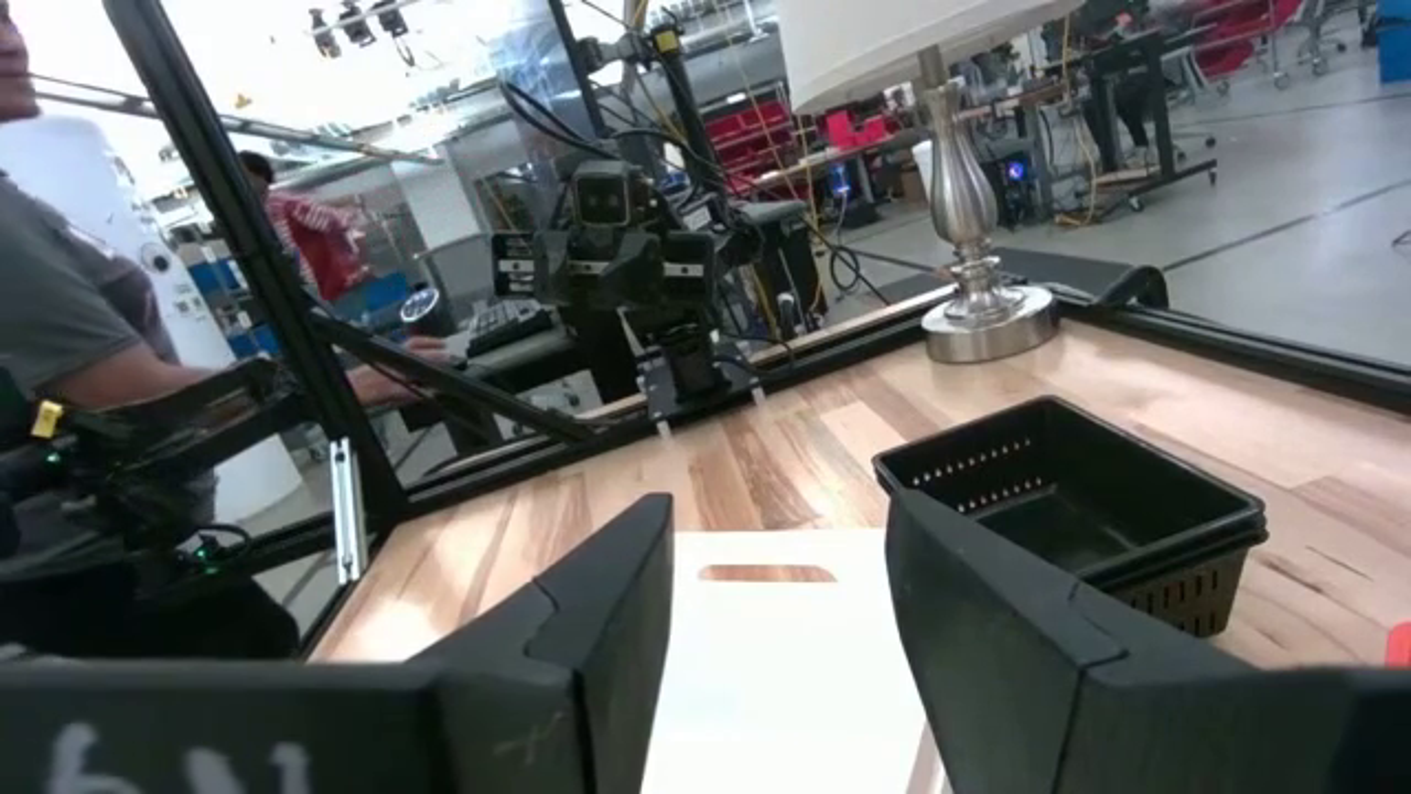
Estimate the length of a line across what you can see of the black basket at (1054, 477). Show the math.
True size ≈ 16.1 cm
Edge pixels: (945, 432), (1240, 570)
Size in pixels = √((1240 - 945)² + (570 - 432)²) = 326 px
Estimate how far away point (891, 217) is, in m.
3.96
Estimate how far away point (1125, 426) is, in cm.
47.2
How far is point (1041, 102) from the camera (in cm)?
311.4
